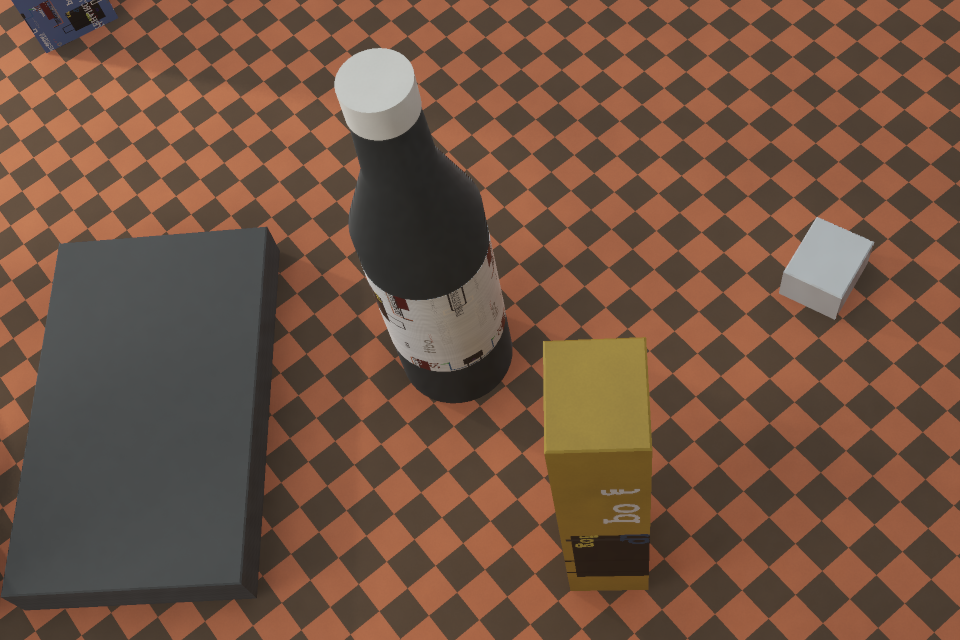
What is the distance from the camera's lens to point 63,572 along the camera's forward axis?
0.58 metres

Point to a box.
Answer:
(600, 459)

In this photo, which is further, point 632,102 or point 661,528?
point 632,102

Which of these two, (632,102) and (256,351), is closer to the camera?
(256,351)

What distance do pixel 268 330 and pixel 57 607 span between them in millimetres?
177

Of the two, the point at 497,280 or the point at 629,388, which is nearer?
the point at 629,388

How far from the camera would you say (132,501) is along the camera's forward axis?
597 mm

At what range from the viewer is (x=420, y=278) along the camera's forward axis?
1.685 ft

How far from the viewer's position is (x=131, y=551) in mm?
585

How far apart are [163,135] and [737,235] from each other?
0.35m

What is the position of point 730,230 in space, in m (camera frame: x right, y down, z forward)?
(0.138, -0.049, 0.661)

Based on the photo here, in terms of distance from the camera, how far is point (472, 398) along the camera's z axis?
63.0 centimetres

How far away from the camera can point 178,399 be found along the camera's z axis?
62.1 centimetres

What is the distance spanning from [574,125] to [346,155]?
13.7 centimetres

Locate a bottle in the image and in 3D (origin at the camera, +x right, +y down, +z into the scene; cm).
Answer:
(421, 236), at (-2.4, -3.5, 49.7)

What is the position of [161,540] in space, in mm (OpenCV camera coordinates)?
(-156, 108, 586)

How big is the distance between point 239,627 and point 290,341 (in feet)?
0.52

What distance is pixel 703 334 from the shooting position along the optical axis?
0.63 meters

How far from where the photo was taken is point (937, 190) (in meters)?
0.66
